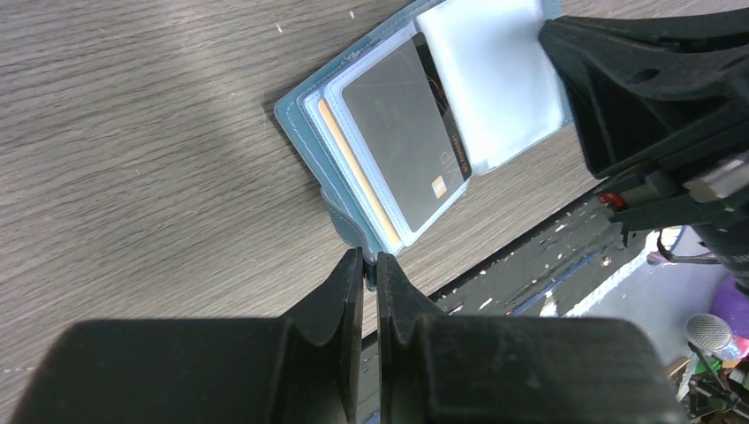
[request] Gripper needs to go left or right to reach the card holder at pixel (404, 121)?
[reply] right
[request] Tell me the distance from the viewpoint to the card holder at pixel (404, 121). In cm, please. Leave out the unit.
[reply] 18.0
